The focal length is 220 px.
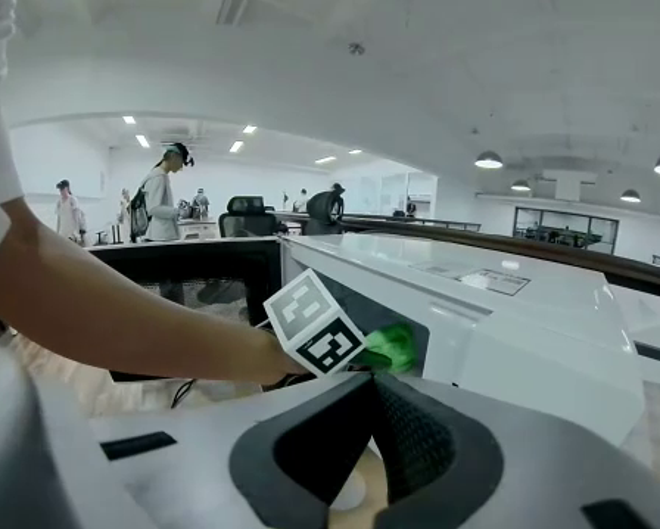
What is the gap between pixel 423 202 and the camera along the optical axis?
16.912 feet

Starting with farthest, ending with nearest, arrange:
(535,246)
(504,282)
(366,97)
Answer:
(366,97) → (535,246) → (504,282)

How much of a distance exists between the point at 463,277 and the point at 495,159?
165.52 inches

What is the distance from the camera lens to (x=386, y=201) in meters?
5.399

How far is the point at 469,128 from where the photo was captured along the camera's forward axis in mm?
3201

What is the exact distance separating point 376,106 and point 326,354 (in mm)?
3701

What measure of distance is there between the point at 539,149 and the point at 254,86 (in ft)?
16.725

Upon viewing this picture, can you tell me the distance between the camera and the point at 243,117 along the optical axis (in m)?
2.634

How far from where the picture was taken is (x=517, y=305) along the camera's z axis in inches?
3.88

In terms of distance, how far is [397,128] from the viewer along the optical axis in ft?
10.867

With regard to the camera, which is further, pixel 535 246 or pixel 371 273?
pixel 535 246

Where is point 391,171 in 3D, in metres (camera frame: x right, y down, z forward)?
(1.510, -2.405, 5.307)

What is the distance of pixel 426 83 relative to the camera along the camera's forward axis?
244.3 cm

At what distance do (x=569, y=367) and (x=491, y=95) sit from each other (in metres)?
4.029

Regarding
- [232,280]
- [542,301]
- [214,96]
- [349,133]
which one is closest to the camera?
[542,301]

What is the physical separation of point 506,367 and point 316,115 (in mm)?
3591

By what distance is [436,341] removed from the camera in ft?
0.443

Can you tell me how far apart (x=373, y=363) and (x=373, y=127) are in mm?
3829

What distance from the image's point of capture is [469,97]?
2.475 metres

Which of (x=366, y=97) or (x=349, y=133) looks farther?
(x=349, y=133)

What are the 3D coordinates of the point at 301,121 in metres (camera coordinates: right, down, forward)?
(-0.477, -2.055, 2.944)

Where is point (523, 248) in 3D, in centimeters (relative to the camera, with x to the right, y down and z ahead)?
(53.7, -4.7, 47.8)

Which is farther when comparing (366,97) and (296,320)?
(366,97)
